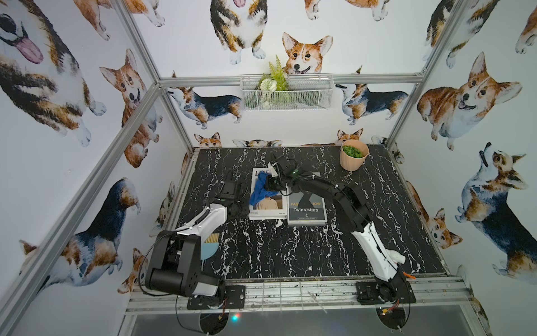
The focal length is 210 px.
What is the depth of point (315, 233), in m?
0.91
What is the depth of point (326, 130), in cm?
120.6
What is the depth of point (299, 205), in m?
0.95
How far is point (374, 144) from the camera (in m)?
1.27
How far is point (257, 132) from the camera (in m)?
1.22
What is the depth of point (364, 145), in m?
1.09
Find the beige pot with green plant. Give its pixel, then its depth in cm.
(353, 153), 105.3 cm
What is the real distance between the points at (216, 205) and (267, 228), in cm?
35.0
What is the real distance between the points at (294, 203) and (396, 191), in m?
0.52
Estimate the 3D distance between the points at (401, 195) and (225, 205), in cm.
85.6
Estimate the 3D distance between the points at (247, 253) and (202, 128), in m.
0.71
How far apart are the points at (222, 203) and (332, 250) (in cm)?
50.2
